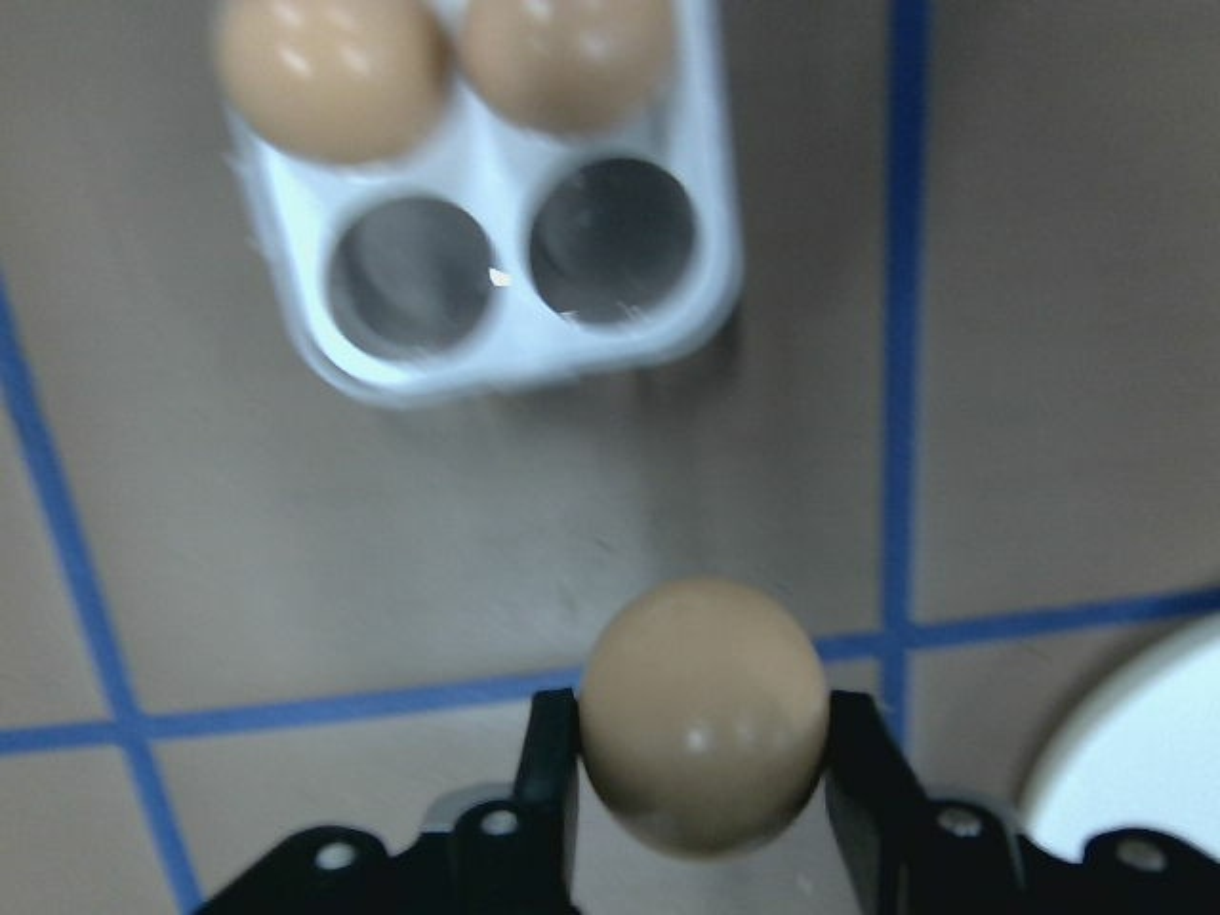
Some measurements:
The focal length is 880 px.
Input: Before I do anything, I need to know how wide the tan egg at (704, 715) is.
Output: around 1.5in
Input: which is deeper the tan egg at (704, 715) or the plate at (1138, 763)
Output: the plate
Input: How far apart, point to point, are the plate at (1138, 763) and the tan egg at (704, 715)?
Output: around 10.1in
